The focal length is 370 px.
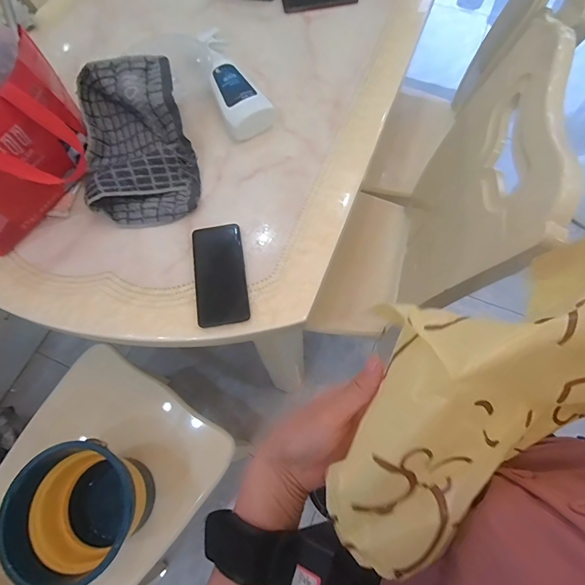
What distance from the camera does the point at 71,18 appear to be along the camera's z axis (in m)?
0.871

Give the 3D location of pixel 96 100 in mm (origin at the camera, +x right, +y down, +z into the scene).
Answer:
(-361, -353, 687)

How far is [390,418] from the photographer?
0.206m

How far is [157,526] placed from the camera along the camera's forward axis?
0.764 metres

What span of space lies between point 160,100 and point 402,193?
71.1 centimetres

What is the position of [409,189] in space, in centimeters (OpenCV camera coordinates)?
(34.0, -29.9, 108.3)

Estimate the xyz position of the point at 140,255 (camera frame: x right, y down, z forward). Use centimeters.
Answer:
(-24.6, -6.0, 60.2)

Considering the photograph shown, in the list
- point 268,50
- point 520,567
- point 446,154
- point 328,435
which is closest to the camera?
point 520,567

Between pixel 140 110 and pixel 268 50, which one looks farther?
pixel 268 50

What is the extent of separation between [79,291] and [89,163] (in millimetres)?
233

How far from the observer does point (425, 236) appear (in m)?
0.864

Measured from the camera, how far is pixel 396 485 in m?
0.212

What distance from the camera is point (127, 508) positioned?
61.9 cm

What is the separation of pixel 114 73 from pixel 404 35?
600 millimetres

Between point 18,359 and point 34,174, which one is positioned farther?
point 18,359

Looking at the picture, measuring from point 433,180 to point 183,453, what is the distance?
0.915 metres

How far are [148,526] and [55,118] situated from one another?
30.24 inches

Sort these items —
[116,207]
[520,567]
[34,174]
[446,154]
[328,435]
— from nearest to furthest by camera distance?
[520,567]
[328,435]
[34,174]
[116,207]
[446,154]

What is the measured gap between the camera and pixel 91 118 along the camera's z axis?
2.219 feet

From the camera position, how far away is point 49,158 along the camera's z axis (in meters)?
0.605

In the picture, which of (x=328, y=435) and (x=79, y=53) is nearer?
(x=328, y=435)

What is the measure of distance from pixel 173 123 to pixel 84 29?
0.465 m

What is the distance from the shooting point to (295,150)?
675 millimetres
